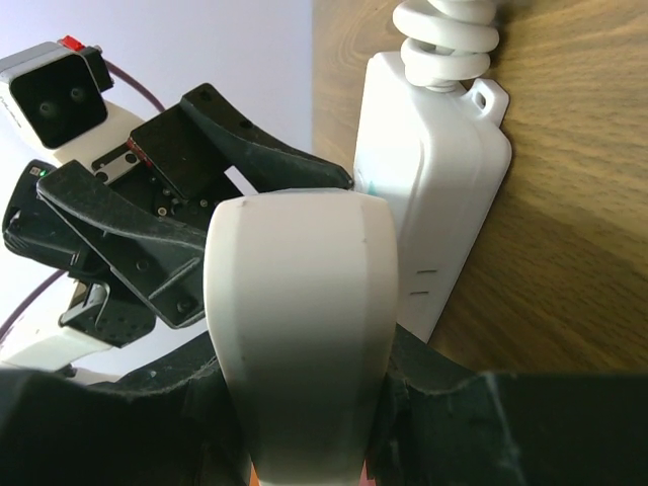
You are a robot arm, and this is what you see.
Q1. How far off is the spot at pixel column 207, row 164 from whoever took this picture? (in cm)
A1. Approximately 24.2cm

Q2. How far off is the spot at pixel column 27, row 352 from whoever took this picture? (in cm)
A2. Approximately 36.1cm

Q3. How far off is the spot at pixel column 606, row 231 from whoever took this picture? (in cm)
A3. Approximately 8.2cm

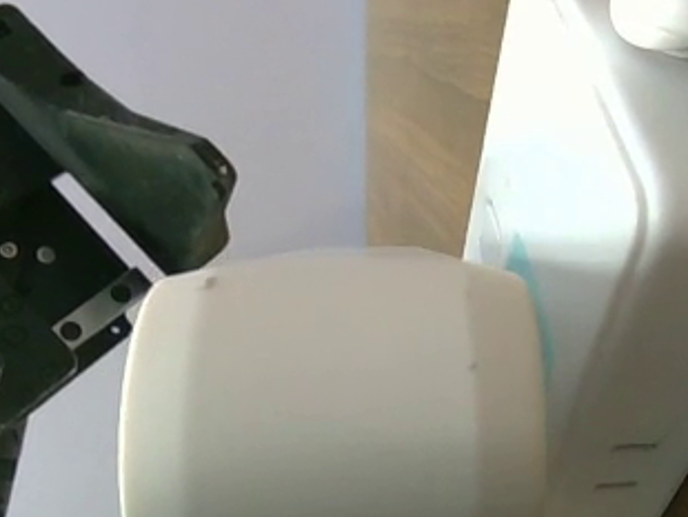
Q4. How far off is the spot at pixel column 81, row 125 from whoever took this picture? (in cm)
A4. Approximately 25.4cm

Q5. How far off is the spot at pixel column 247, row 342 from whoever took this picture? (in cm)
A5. Approximately 6.9cm

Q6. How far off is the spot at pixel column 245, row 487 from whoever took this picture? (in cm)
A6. Approximately 6.5cm

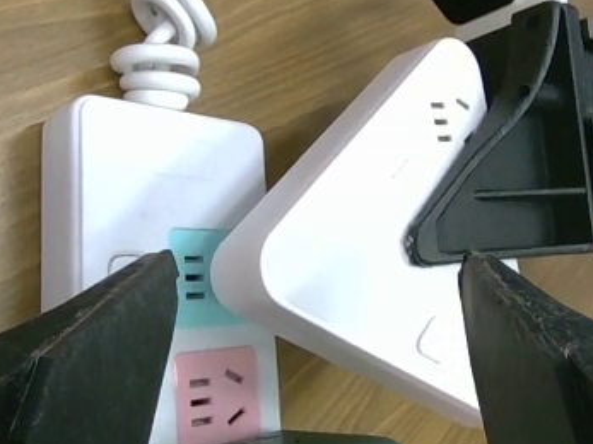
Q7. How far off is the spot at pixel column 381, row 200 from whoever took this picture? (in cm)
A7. Approximately 21.9cm

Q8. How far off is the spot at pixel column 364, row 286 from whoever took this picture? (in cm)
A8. Approximately 21.0cm

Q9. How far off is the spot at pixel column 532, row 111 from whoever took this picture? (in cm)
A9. Approximately 25.6cm

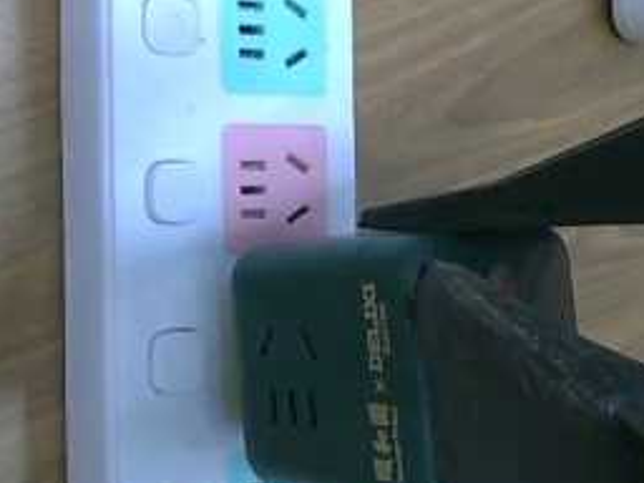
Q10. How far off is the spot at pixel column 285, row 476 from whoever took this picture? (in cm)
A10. Approximately 22.8cm

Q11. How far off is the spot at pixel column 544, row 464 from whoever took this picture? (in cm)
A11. Approximately 10.6cm

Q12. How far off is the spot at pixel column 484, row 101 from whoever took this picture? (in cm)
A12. Approximately 35.0cm

